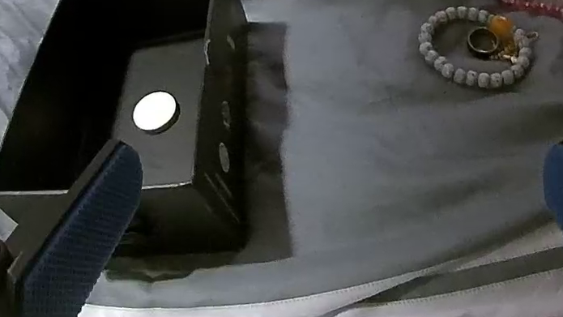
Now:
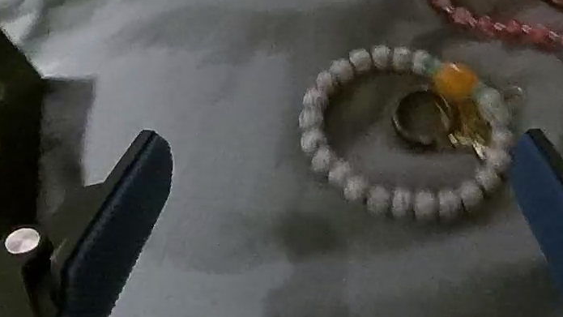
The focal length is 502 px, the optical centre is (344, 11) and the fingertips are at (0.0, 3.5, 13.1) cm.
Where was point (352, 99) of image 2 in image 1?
[446, 31]
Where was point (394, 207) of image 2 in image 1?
[467, 81]
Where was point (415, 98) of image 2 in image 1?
[479, 32]
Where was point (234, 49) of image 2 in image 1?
[380, 7]
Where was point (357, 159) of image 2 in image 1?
[448, 58]
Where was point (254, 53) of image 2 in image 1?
[391, 9]
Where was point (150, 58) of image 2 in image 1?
[326, 11]
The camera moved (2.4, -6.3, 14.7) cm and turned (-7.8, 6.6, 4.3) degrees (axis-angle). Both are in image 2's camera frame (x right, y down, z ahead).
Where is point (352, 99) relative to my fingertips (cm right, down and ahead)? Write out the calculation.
In image 1: (446, 31)
Lens distortion: small
With the camera's turn undone = (446, 31) rotated by (7.8, -6.6, -4.3) degrees = (386, -43)
Disparity in y = -43 − 99 = -142 px
Pixels from centre = -43 − 11 = -54 px
Depth = (focal length × move down − pixels from centre × move ahead) / disparity = (502 × (-6.3) − (-54) × 14.7) / (-142) = (-3162.6 − (-793.8)) / (-142) = -2368.8 / (-142) = 16.7 cm
Right of the camera = (x − centre x) × depth / focal length = (352 − 344) × 16.7 / 502 = 0.3 cm
Down from the camera = (y − centre y) × depth / focal length = (99 − 11) × 16.7 / 502 = 2.9 cm
Offset = (right, down, depth) − fingertips = (0.3, 2.9, 16.7) − (0.0, 3.5, 13.1) = (0.3, -0.6, 3.6) cm
Between the fingers? no
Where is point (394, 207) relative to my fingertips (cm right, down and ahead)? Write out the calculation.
In image 1: (467, 81)
Lens distortion: significant, but it mostly cancels in the depth
With the camera's turn undone = (467, 81) rotated by (7.8, -6.6, -4.3) degrees = (409, 4)
Disparity in y = 4 − 207 = -203 px
Pixels from centre = 4 − 11 = -7 px
Depth = (focal length × move down − pixels from centre × move ahead) / disparity = (502 × (-6.3) − (-7) × 14.7) / (-203) = (-3162.6 − (-102.9)) / (-203) = -3059.7 / (-203) = 15.1 cm
Right of the camera ≈ 1.6 cm
Down from the camera ≈ 6.3 cm
Offset = (right, down, depth) − fingertips = (1.6, 6.3, 15.1) − (0.0, 3.5, 13.1) = (1.6, 2.8, 2.0) cm
Between the fingers? no
